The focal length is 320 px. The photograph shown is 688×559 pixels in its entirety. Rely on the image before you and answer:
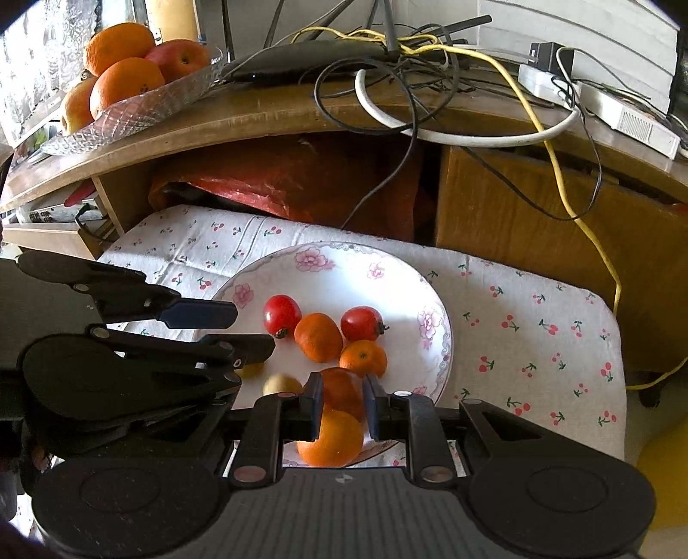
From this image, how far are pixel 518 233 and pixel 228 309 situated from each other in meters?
0.241

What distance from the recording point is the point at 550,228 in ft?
0.754

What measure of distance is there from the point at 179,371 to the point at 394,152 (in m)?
0.405

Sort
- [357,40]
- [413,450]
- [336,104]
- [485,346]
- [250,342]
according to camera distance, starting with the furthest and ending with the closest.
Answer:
[357,40] → [485,346] → [336,104] → [250,342] → [413,450]

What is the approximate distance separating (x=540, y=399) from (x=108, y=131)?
43.9 centimetres

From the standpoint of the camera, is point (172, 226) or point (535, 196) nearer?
point (535, 196)

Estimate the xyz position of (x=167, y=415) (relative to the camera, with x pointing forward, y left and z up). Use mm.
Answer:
(84, 55, -35)

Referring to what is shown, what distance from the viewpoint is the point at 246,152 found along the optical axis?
35.1cm

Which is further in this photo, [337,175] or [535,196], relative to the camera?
[337,175]

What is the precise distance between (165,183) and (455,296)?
0.372 metres

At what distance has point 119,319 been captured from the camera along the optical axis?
13.6cm

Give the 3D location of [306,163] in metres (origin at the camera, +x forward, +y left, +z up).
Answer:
(0.334, 0.044, 0.157)

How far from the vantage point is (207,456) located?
6.3 centimetres

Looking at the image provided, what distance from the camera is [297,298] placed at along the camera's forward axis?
0.262 metres

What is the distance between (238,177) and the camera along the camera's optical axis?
0.333 m

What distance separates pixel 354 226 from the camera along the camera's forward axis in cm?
34.7

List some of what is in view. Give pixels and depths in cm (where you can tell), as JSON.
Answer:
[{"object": "orange", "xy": [331, 438], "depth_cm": 14.2}, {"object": "brown kiwi", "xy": [282, 384]}, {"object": "cloth", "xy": [538, 322], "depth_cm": 22.9}, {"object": "flowered white plate", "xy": [344, 279], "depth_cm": 26.6}]

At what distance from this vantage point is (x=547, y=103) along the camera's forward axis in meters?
0.242
